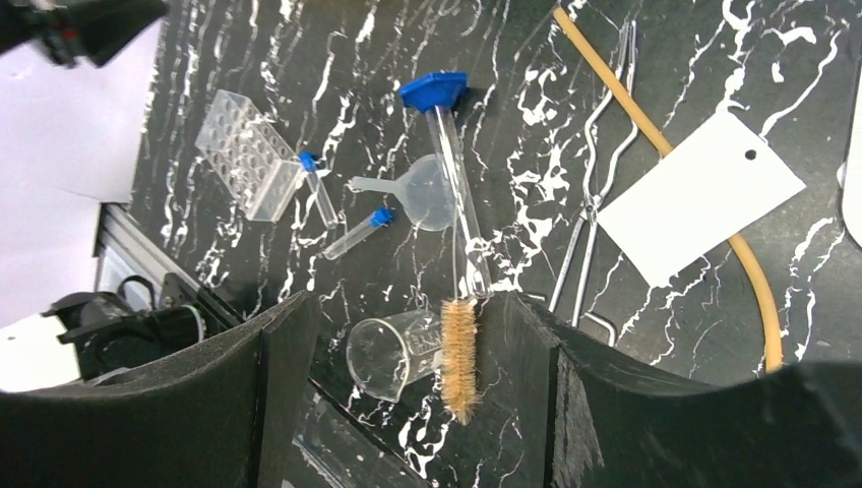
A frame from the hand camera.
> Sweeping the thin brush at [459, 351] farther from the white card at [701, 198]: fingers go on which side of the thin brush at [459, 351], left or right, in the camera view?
right
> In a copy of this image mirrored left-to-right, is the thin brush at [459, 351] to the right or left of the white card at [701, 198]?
right
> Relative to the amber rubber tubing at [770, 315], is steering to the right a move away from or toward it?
toward
